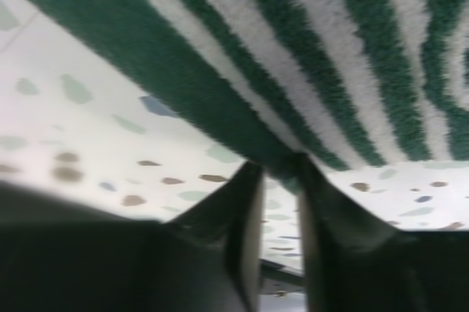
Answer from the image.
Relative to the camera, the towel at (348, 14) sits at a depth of 0.09 m.
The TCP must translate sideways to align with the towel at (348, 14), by 0.02 m right.
